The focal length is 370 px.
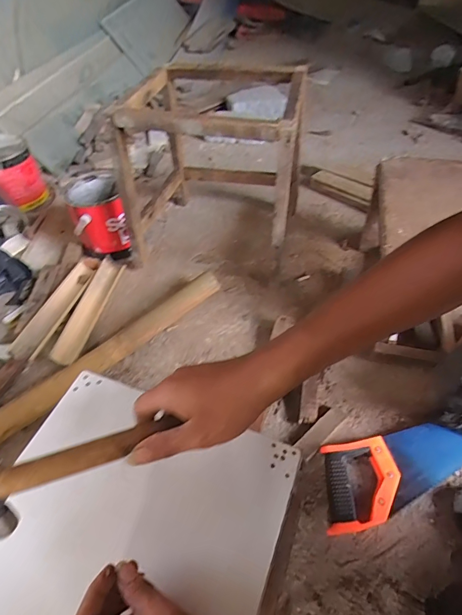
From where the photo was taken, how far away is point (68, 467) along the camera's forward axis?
1.023ft

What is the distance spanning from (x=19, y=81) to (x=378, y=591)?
4.954 feet

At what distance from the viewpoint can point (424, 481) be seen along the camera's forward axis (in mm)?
565

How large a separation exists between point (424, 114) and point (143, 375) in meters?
1.291

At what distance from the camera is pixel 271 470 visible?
39.2cm

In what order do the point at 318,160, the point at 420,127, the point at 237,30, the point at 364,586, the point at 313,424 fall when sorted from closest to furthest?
the point at 364,586 → the point at 313,424 → the point at 318,160 → the point at 420,127 → the point at 237,30

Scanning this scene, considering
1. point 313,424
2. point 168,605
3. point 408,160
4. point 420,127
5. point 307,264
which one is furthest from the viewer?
point 420,127

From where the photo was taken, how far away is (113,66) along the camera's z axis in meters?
1.522

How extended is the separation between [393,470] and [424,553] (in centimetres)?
10.6

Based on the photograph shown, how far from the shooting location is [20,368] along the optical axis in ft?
2.315

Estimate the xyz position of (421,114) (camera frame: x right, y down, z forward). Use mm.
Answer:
(663, -674, 1290)

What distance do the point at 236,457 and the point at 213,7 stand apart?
250.0cm

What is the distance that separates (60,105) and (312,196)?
0.910 metres

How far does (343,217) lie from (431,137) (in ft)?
1.752

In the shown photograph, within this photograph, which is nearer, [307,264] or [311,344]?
[311,344]

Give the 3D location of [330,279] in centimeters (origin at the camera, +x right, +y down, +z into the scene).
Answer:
(22.2, -6.3, 82.8)

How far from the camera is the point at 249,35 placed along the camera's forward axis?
2.049 meters

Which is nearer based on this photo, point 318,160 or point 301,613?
point 301,613

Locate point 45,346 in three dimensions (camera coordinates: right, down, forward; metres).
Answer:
(-0.370, 0.077, 0.738)

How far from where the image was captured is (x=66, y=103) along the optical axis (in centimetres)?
126.0

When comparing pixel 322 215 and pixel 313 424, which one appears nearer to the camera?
pixel 313 424

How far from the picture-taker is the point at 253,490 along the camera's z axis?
384mm

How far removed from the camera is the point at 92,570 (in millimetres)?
344
